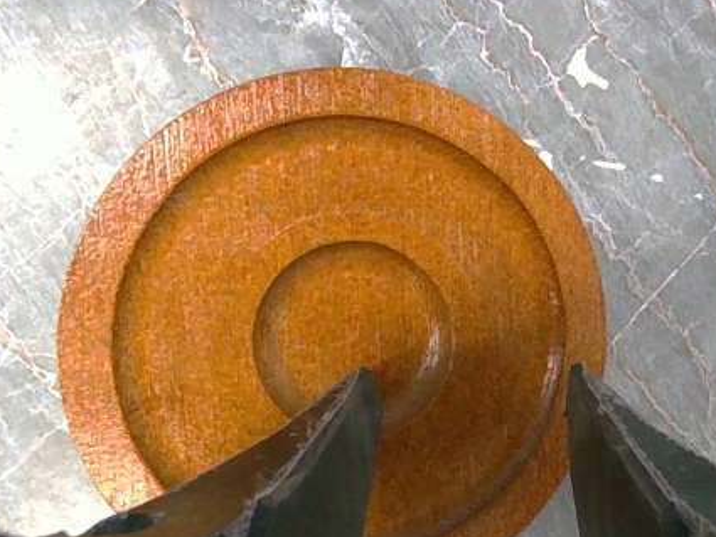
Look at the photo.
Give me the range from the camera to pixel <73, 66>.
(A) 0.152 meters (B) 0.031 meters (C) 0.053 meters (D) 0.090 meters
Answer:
(A)
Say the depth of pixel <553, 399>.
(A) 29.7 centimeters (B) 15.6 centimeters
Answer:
(B)
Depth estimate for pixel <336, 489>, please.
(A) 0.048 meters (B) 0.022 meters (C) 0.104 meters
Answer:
(C)
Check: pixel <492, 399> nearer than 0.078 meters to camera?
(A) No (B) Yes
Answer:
(A)
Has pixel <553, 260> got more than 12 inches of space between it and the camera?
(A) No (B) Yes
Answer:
(A)
